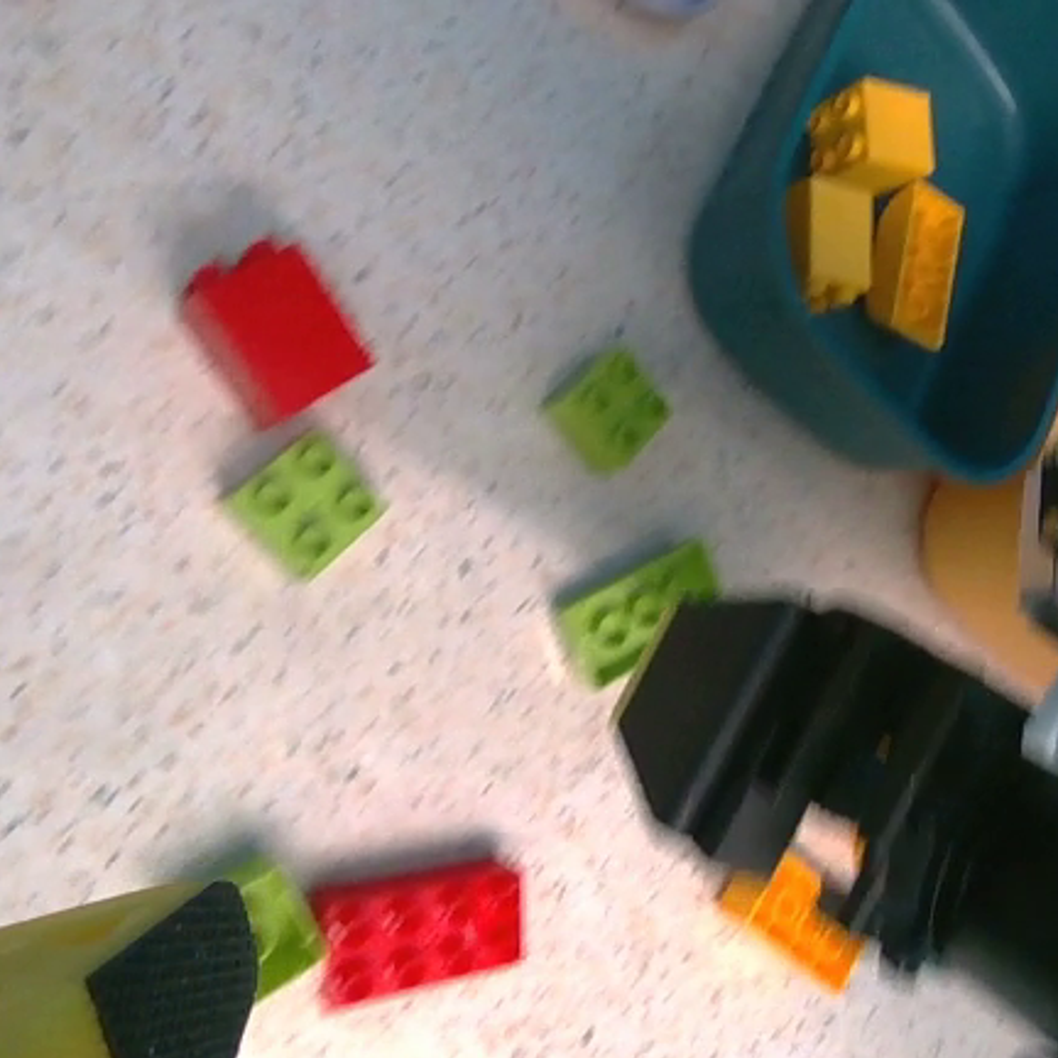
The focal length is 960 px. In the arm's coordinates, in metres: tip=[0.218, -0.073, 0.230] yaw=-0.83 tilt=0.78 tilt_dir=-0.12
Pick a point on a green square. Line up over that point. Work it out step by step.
Green square: pixel (304, 503)
Where the gripper would land: (213, 708)
Offset right in the picture ≈ 0.020 m
Offset up in the picture ≈ 0.059 m
Picture right, in the arm's axes = (cos(yaw), sin(yaw)) = (cos(-0.83), sin(-0.83)) = (0.675, -0.738)
Picture up, in the arm's axes = (-sin(yaw), cos(yaw)) = (0.738, 0.675)
Move = offset right · picture right + offset up · picture up = 0.020 · (0.675, -0.738) + 0.059 · (0.738, 0.675) = (0.057, 0.025) m
New position = tip + move = (0.218, -0.073) + (0.057, 0.025) = (0.275, -0.048) m
Distance to move = √(0.057² + 0.025²) = 0.062 m
Lined up before moving (within 0.02 m)? 0.062 ≥ 0.02, so no
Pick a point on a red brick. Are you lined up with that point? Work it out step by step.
Red brick: pixel (275, 326)
Where the gripper would land: (213, 708)
Offset right in the picture ≈ 0.009 m
Offset up in the picture ≈ 0.104 m
Picture right, in the arm's axes = (cos(yaw), sin(yaw)) = (cos(-0.83), sin(-0.83)) = (0.675, -0.738)
Picture up, in the arm's axes = (-sin(yaw), cos(yaw)) = (0.738, 0.675)
Move = offset right · picture right + offset up · picture up = 0.009 · (0.675, -0.738) + 0.104 · (0.738, 0.675) = (0.083, 0.064) m
New position = tip + move = (0.218, -0.073) + (0.083, 0.064) = (0.301, -0.009) m
Distance to move = √(0.083² + 0.064²) = 0.105 m
Lined up (within 0.02 m)? 0.105 ≥ 0.02, so no
